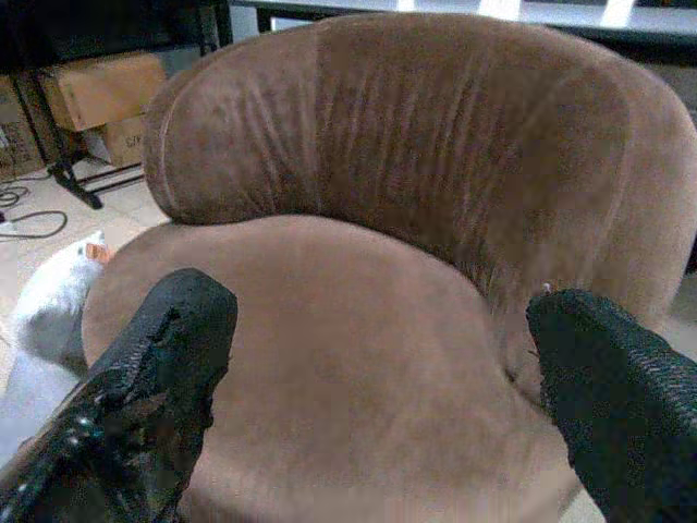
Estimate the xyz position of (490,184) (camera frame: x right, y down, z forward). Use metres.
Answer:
(0.211, -0.104, 0.645)

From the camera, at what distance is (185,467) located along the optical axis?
0.076 m

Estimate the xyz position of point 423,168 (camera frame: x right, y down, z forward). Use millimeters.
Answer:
(126, -144, 725)

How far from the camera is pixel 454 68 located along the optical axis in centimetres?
69.6

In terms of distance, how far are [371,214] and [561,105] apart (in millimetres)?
355

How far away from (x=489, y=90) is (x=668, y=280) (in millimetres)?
375

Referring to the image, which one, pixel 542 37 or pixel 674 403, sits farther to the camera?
pixel 542 37

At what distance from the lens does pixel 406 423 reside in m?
0.466

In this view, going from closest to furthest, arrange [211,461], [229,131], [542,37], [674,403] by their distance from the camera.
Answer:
1. [674,403]
2. [211,461]
3. [542,37]
4. [229,131]

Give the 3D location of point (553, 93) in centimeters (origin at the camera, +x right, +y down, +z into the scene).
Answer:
(27.8, -21.8, 58.7)

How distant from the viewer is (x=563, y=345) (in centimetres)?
9.0

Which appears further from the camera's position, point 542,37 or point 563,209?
point 542,37

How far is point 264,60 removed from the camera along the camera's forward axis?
31.45 inches

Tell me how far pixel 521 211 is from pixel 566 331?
1.683 feet

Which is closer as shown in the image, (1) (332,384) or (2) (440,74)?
(1) (332,384)

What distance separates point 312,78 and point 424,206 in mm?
313

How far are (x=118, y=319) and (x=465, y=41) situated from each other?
664 millimetres

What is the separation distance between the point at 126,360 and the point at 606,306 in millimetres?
86

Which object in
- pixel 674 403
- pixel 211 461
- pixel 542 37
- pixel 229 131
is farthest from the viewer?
pixel 229 131

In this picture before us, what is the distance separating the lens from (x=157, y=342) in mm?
71

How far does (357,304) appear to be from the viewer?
61.1 centimetres

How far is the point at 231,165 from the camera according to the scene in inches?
31.78

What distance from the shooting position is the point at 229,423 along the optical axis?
0.463m
